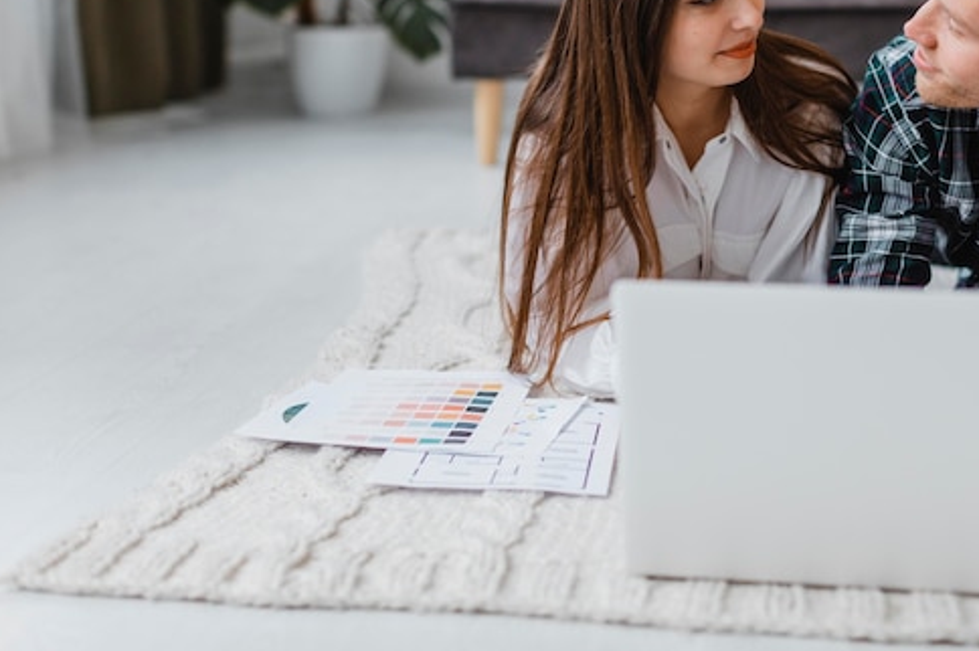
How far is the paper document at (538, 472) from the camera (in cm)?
145.3
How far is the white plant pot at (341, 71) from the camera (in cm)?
375.8
